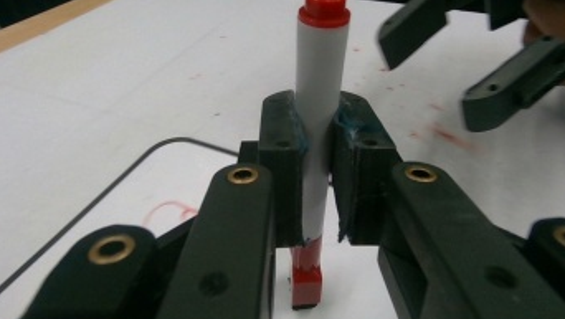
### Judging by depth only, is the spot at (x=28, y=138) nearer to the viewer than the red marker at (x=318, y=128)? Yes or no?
no

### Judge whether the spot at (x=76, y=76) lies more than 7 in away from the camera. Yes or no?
yes

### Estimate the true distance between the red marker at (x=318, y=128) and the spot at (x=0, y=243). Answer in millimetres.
around 174 mm

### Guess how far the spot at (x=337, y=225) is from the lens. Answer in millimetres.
around 177 mm

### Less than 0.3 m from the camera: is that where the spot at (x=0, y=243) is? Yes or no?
yes

